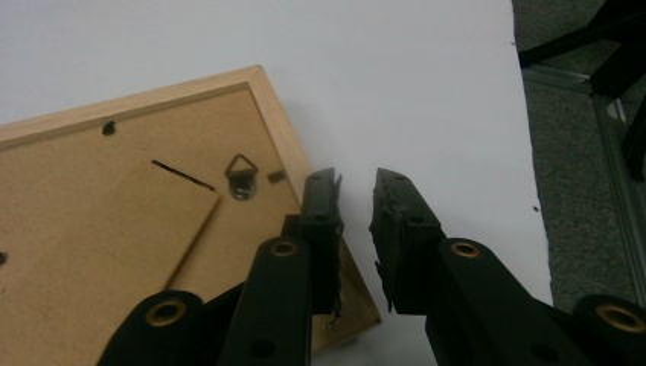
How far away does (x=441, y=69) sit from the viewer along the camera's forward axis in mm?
204

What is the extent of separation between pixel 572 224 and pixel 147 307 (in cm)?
107.8

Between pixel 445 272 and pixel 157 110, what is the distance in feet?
0.432

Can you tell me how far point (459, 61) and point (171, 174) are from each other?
182 mm

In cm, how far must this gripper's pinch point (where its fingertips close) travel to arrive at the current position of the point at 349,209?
4.0

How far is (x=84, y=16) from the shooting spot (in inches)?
8.27

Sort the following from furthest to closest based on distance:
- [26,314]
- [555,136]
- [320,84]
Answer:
[555,136]
[320,84]
[26,314]

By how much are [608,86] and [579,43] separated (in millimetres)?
200

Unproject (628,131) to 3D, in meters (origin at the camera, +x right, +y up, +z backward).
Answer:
(0.963, 0.159, -1.035)

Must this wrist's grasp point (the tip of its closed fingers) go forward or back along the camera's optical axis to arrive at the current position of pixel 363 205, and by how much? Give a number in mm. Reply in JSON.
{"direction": "forward", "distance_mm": 41}

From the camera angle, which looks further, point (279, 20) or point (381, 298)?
point (279, 20)

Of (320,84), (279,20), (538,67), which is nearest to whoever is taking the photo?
(320,84)

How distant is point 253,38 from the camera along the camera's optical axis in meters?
0.209

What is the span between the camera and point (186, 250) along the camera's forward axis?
0.370 feet

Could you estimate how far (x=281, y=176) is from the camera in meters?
0.133

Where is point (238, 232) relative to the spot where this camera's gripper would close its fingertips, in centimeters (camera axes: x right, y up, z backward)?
(-3.9, -1.2, -0.9)

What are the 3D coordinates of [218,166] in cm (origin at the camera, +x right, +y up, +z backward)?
(-4.1, 0.6, -13.2)

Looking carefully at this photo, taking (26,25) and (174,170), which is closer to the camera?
(174,170)

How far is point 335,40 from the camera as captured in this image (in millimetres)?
212

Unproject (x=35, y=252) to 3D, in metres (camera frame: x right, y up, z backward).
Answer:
(-0.098, -0.024, -0.113)

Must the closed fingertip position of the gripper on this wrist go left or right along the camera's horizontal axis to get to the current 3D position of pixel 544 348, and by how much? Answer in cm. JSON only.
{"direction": "right", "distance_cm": 2.2}

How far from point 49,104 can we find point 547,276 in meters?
0.255

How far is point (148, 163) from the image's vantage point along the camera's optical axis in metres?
0.127

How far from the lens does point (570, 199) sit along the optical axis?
0.914 meters

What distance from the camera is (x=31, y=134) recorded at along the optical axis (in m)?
0.128

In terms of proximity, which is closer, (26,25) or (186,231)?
(186,231)

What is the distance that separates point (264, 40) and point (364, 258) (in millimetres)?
149
